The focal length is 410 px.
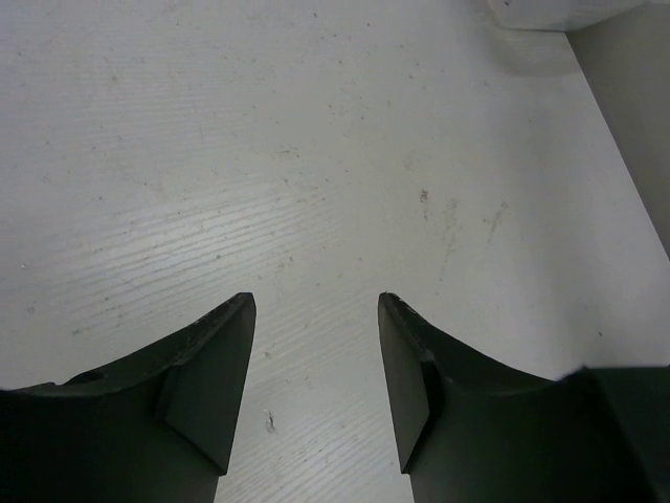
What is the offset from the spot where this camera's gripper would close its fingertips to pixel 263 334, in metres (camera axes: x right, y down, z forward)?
(-0.031, 0.026, 0.076)

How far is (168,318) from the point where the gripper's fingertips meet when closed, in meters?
0.093

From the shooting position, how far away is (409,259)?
0.965 ft

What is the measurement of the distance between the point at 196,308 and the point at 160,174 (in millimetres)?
75

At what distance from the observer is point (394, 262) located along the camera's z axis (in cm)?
28.6

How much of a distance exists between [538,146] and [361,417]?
34.3 centimetres

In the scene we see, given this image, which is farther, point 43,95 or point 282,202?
point 282,202

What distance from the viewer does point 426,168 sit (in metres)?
0.327

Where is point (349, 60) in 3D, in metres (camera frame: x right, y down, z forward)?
(0.017, -0.151, 0.312)

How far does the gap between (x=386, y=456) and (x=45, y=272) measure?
20.9cm

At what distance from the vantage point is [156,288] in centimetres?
20.3

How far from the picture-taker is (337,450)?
0.231 meters

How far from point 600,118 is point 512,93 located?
0.602 feet

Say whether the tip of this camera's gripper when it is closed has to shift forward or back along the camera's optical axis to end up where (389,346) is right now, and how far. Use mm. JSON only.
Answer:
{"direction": "back", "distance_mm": 23}

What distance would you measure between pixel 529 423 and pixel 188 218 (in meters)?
0.204

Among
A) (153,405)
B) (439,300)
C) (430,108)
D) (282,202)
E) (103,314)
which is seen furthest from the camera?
(430,108)

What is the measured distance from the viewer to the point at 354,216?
0.278m

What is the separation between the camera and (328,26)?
30.9 centimetres

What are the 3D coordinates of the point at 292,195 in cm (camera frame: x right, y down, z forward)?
(-2.2, -3.9, 25.7)

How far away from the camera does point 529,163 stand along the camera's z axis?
1.332 ft

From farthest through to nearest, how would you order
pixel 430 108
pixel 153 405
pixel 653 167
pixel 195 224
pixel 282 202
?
pixel 653 167, pixel 430 108, pixel 282 202, pixel 195 224, pixel 153 405

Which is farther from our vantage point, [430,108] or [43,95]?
[430,108]

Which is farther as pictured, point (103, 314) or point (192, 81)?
point (192, 81)

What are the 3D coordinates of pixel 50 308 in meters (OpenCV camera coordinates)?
(-0.123, 0.023, 0.179)

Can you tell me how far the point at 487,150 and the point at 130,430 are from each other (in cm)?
38.2

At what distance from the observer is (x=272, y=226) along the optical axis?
0.245 m

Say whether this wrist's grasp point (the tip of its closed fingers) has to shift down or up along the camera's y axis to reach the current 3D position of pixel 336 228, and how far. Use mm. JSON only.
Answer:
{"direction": "up", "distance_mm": 35}
